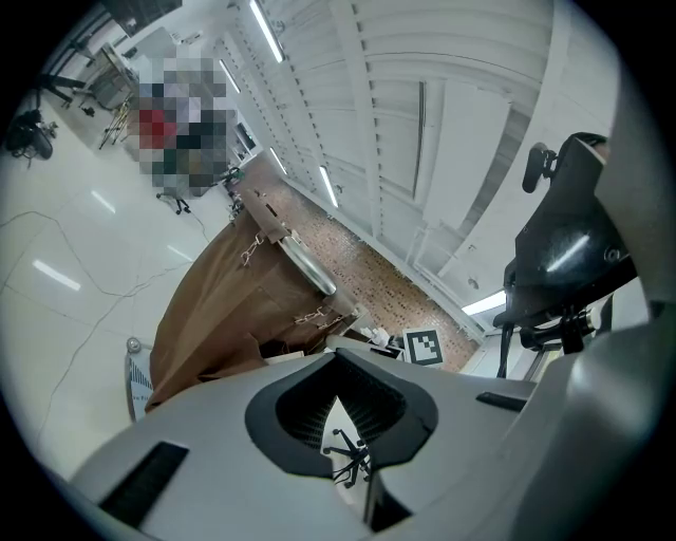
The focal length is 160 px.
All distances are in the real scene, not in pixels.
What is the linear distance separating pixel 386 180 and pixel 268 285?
254.3 cm

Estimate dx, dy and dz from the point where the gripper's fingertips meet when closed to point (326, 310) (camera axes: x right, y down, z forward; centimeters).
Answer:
(-3.1, 2.6, 17.9)

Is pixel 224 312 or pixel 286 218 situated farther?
pixel 286 218

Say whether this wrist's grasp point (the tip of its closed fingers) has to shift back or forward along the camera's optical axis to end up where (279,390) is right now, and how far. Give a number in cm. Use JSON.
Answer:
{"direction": "back", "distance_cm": 5.2}

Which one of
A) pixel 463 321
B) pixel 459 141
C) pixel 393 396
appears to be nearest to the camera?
pixel 393 396

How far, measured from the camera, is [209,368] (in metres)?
0.244

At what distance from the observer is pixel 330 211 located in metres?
3.906

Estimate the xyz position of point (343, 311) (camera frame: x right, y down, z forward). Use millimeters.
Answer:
(10, 94, 334)

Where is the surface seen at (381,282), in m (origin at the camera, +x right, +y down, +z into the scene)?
(0.869, 0.313, 3.186)

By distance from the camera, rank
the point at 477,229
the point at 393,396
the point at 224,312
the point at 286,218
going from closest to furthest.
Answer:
the point at 393,396 < the point at 224,312 < the point at 477,229 < the point at 286,218

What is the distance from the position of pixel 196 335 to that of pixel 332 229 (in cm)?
363.7

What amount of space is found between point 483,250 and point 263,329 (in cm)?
241.3

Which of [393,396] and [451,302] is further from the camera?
[451,302]

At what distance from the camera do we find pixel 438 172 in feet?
4.174

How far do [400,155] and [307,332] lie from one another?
223.8cm

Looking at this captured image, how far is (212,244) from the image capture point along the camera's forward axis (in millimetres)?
371

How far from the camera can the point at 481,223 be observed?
4.572ft

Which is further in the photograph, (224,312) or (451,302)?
(451,302)

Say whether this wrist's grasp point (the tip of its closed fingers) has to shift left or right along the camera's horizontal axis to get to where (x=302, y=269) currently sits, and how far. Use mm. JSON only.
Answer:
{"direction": "left", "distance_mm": 64}

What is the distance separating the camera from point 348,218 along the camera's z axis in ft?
12.651

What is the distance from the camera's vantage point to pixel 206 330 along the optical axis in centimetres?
22.8

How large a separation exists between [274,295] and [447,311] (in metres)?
3.470

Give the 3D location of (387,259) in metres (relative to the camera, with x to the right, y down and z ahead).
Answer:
(1.024, -0.171, 3.330)

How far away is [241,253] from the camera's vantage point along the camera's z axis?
279mm

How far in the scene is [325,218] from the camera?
12.661ft

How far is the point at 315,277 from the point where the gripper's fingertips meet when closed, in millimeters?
150

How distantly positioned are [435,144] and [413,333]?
1.756 meters
